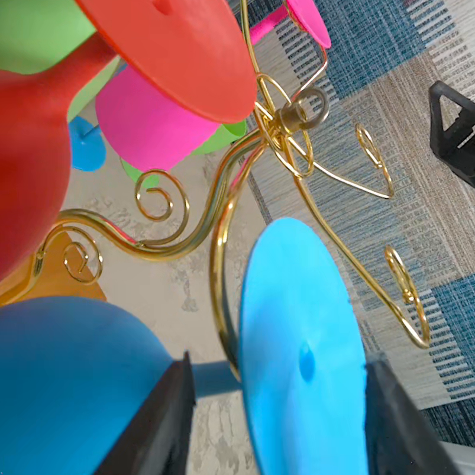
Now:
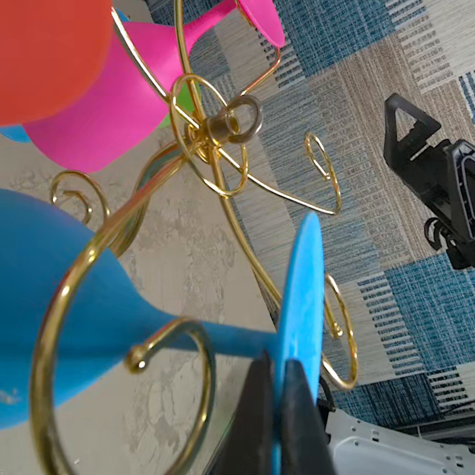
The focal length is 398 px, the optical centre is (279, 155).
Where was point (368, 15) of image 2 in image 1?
[397, 35]
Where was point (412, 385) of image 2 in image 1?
[470, 410]
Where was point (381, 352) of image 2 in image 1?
[434, 374]
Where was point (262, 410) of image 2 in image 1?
on the gripper
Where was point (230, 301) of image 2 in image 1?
hidden
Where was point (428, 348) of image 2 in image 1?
out of view
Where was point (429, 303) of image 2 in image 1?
out of view
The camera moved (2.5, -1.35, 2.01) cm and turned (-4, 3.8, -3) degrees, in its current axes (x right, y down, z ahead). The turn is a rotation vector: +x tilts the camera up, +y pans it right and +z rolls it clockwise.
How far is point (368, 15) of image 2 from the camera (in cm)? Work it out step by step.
Same point in image 1: (397, 35)
Lens distortion: small, but non-square pixels can throw off triangulation
Depth ≈ 76.0 cm
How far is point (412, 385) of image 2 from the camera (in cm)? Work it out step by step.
Same point in image 1: (470, 410)
Lens distortion: small, but non-square pixels can throw off triangulation
Depth ≈ 83.0 cm
